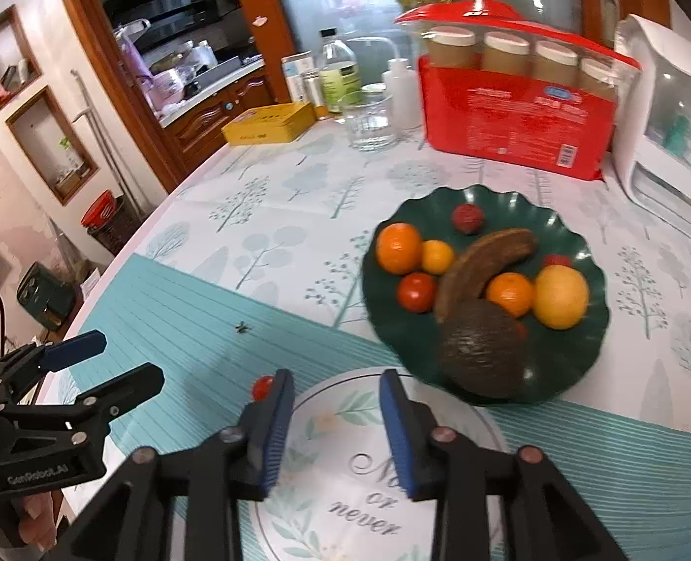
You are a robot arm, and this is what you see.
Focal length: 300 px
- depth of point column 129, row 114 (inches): 32.9
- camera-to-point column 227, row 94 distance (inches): 51.4
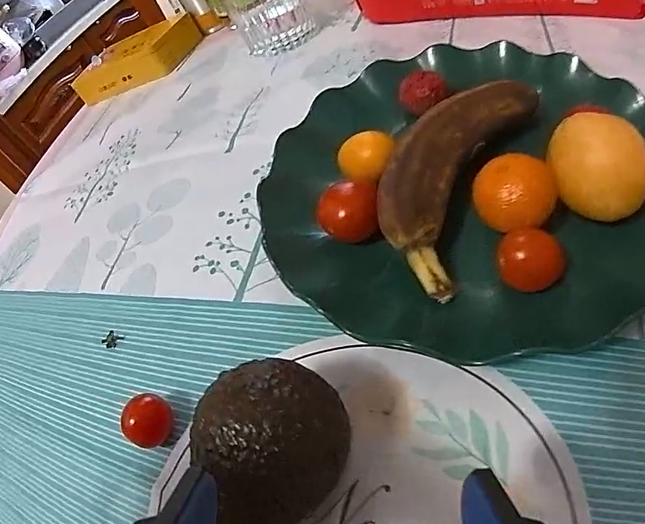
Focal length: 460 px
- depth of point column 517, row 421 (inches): 6.4
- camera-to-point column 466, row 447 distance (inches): 6.5
